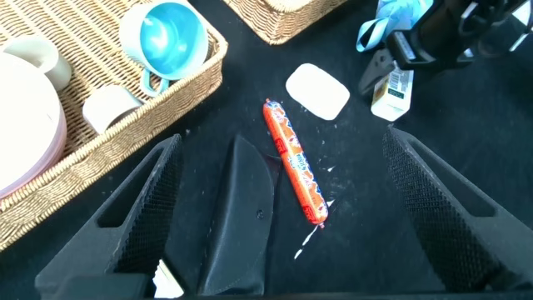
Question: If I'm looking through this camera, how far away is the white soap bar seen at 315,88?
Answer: 0.389 m.

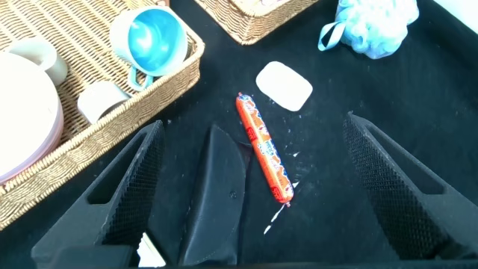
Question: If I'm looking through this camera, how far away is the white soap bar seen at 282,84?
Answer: 0.397 m.

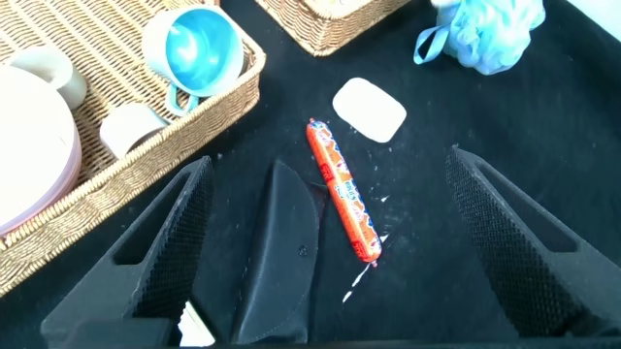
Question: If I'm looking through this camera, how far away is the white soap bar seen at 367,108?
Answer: 0.396 m.

